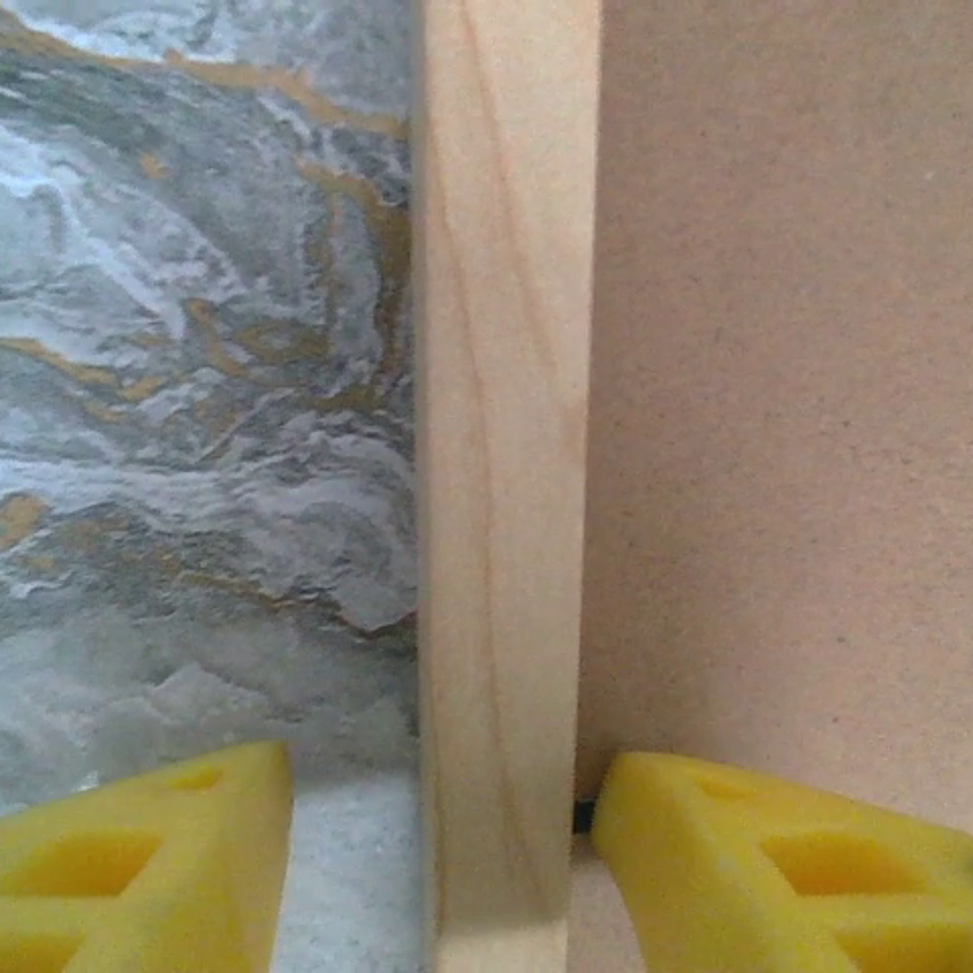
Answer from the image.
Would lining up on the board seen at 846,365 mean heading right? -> Yes.
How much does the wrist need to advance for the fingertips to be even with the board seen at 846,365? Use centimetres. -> The fingertips would draw even with the board seen at 846,365 after a forward move of 1.5 centimeters.
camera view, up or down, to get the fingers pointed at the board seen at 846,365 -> In my own camera frame, to point at the board seen at 846,365 I have to go up.
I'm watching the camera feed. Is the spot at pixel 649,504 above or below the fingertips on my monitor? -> The spot at pixel 649,504 appears above the fingertips in the image.
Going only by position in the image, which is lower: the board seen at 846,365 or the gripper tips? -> In the image, the gripper tips appear lower than the board seen at 846,365.
